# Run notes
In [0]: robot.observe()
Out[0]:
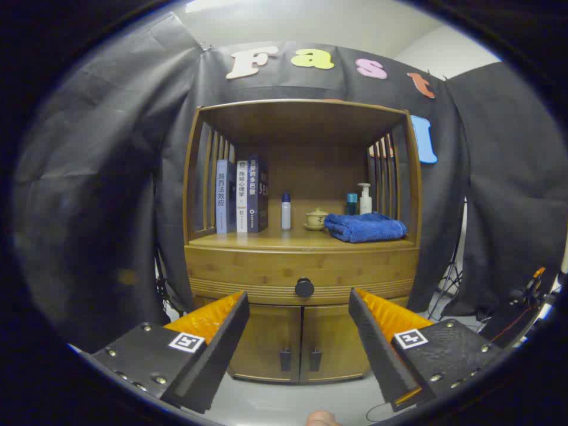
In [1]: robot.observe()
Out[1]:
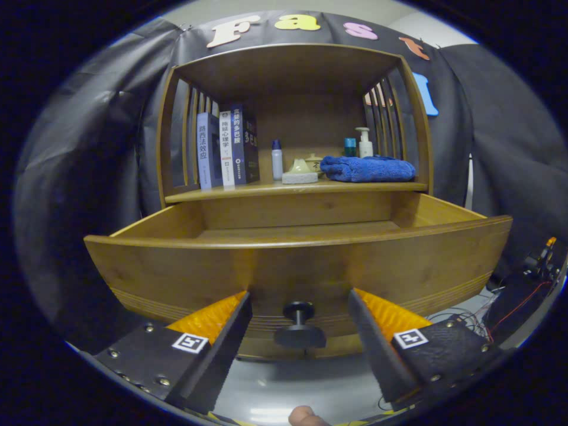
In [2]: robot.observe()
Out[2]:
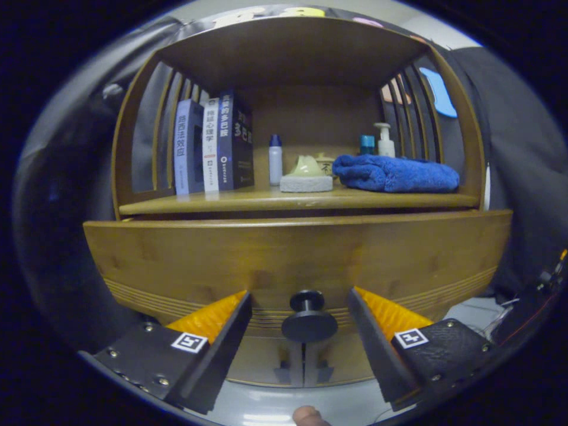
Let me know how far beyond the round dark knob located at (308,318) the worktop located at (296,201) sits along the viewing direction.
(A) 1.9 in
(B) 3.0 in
B
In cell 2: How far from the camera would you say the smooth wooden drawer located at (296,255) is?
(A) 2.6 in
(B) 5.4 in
B
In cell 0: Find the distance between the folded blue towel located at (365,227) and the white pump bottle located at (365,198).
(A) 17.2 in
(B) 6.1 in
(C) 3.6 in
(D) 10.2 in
D
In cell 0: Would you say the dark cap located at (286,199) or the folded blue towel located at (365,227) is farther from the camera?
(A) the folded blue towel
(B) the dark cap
B
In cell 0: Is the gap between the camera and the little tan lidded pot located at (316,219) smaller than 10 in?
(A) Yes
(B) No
B
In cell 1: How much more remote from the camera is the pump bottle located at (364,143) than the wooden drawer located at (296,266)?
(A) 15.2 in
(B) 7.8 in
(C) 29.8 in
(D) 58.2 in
A
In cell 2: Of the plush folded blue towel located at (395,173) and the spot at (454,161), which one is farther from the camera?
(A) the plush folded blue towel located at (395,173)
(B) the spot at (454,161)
B
